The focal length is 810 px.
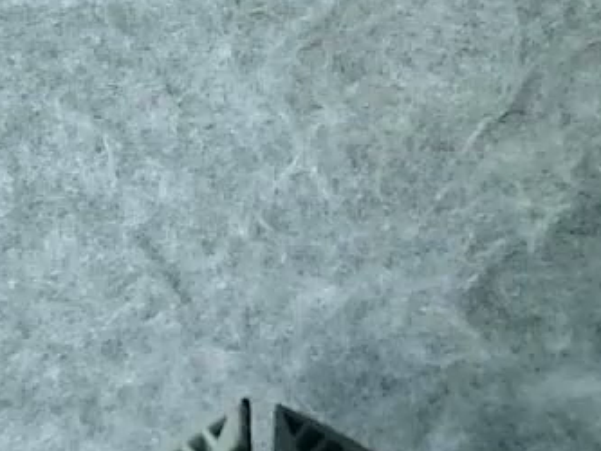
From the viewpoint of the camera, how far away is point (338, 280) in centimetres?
17.3

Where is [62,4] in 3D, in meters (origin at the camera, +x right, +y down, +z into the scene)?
(-0.060, -0.056, 0.217)

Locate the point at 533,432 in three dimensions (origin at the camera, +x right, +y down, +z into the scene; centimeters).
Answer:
(4.5, 4.0, 15.3)

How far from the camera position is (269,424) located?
16.2cm

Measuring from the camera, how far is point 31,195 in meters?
0.19

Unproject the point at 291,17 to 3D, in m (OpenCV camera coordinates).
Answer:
(-0.002, -0.050, 0.204)

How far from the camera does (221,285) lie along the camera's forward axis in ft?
0.58

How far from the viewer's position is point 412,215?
0.18 metres

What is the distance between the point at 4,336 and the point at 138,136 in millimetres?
55

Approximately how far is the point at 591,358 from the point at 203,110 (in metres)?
0.10

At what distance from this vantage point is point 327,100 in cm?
19.2

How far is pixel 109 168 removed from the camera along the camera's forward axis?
0.19 m

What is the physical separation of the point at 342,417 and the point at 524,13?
103mm

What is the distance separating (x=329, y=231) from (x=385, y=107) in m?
0.03

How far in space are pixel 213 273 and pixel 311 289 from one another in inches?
0.87

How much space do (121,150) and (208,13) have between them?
42 millimetres

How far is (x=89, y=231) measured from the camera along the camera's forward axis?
187mm

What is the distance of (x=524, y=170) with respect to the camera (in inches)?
6.93
